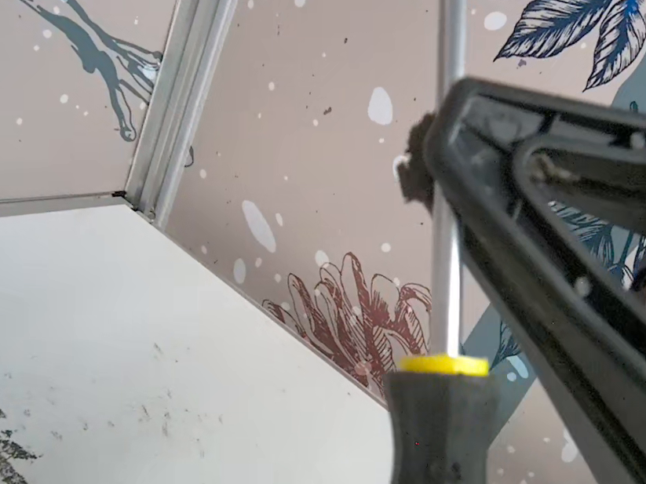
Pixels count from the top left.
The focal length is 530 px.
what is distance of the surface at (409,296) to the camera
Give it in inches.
22.9 in
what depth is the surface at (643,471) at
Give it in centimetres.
7.8 cm
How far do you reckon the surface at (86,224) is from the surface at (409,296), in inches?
13.2 in
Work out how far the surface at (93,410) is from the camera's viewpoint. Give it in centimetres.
39.8 cm
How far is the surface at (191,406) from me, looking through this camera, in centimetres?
43.6 cm
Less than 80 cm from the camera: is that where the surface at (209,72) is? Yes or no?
yes
